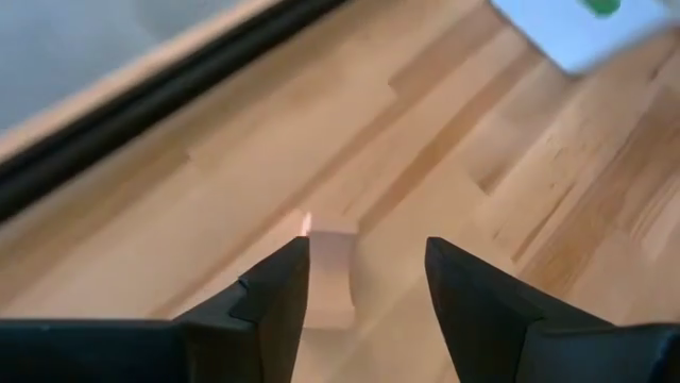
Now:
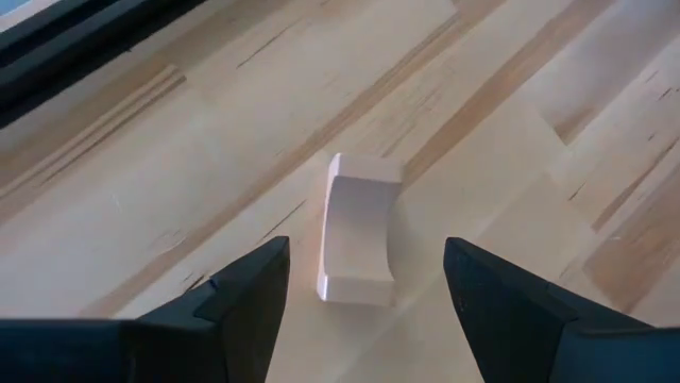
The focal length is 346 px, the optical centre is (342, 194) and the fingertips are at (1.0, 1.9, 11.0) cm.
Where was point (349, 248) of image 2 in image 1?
[321, 285]
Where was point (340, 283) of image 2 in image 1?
[314, 313]
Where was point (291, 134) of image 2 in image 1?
[272, 196]
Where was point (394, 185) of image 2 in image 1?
[353, 236]
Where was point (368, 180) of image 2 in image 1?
[332, 232]
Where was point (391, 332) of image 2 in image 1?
[356, 353]
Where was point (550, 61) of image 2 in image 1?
[472, 130]
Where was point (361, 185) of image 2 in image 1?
[328, 237]
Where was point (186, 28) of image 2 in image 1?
[189, 118]
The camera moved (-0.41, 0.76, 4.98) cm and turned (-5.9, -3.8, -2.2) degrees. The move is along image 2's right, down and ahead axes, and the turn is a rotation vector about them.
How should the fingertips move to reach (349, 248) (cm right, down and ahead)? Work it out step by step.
In image 1: (321, 285)
Lens distortion: small
With the camera's turn undone = (321, 285) rotated by (5.9, 3.8, 2.2) degrees = (341, 247)
Parallax in x = 341 − 349 = -8 px, too small to triangulate
Depth by eye ≈ 16.3 cm
Right of the camera = (x − centre x) × depth / focal length = (349 − 342) × 16.3 / 346 = 0.3 cm
Down from the camera = (y − centre y) × depth / focal length = (248 − 194) × 16.3 / 346 = 2.5 cm
From the fingertips = (right, down, depth) − fingertips = (0.3, 2.5, 16.3) − (1.0, 1.9, 11.0) = (-0.7, 0.6, 5.3) cm
Between the fingers? no
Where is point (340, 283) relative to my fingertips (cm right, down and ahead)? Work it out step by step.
In image 1: (314, 313)
Lens distortion: small
With the camera's turn undone = (314, 313) rotated by (5.9, 3.8, 2.2) degrees = (334, 273)
Parallax in y = 273 − 283 = -10 px
Pixels from centre = 273 − 194 = 79 px
Depth = (focal length × move down − pixels from centre × move ahead) / parallax = (346 × 0.76 − 79 × 4.98) / (-10) = (262.96 − 393.42) / (-10) = -130.46 / (-10) = 13.0 cm
Right of the camera = (x − centre x) × depth / focal length = (340 − 342) × 13.0 / 346 = -0.1 cm
Down from the camera = (y − centre y) × depth / focal length = (283 − 194) × 13.0 / 346 = 3.3 cm
From the fingertips = (right, down, depth) − fingertips = (-0.1, 3.3, 13.0) − (1.0, 1.9, 11.0) = (-1.1, 1.4, 2.0) cm
Between the fingers? no
